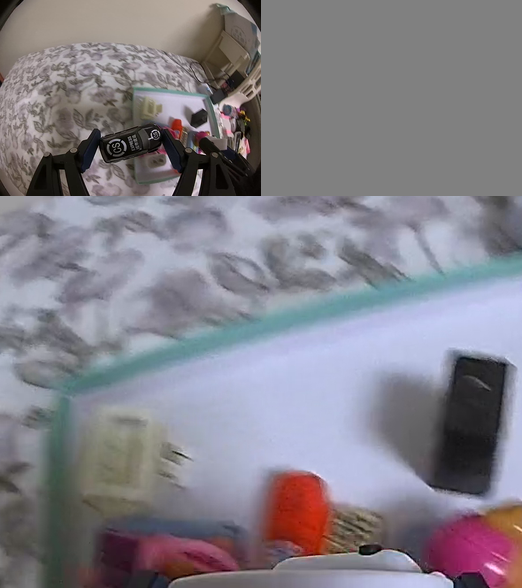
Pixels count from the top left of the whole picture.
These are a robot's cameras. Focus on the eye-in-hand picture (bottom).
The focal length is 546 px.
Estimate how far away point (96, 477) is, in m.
0.24
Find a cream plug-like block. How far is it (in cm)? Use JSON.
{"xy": [120, 467], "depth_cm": 24.9}
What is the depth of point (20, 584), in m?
0.26
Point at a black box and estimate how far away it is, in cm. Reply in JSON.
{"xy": [471, 420], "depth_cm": 19.9}
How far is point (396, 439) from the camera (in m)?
0.26
